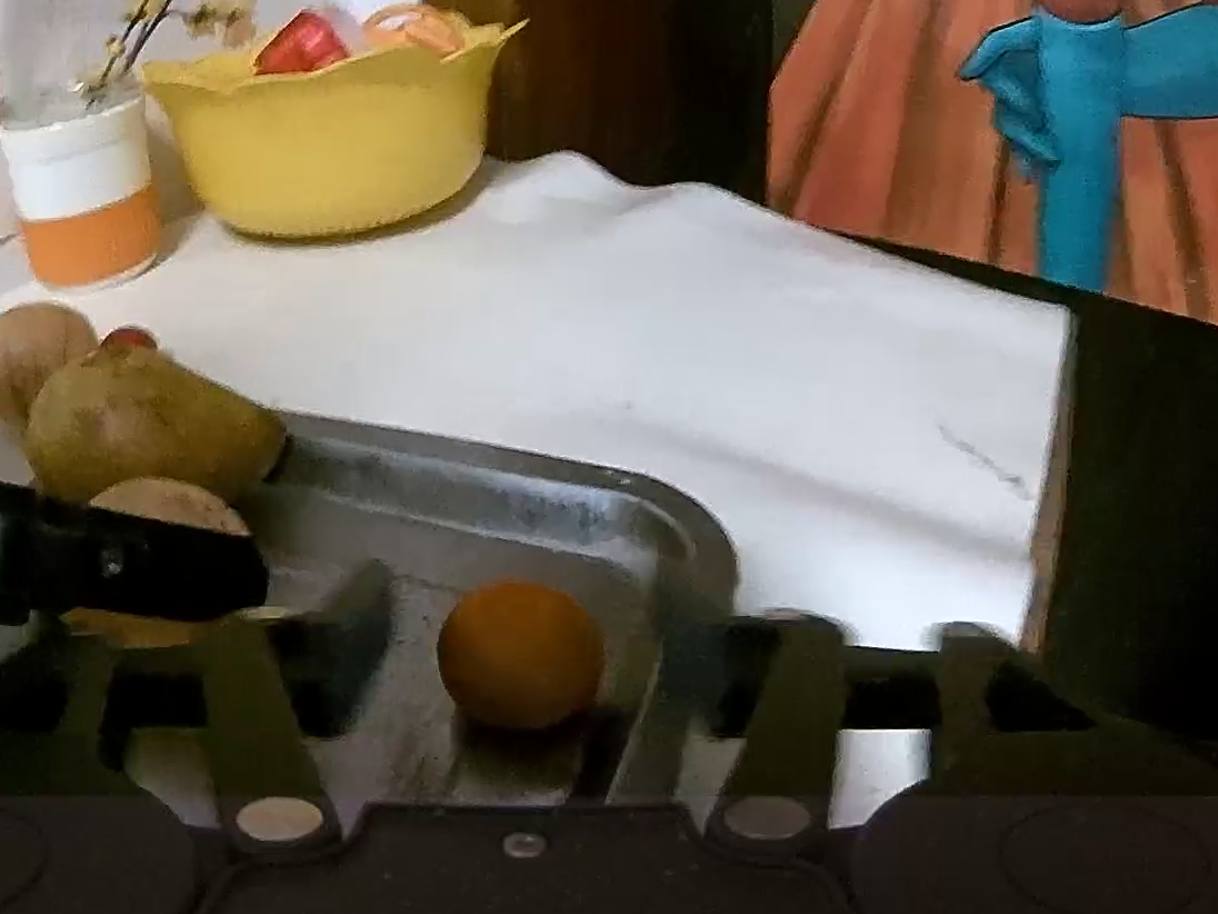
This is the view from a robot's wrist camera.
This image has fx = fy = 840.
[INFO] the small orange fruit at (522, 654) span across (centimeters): 3.0
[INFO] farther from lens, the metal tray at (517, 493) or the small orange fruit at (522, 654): metal tray
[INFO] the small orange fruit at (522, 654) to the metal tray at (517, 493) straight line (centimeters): 8.9
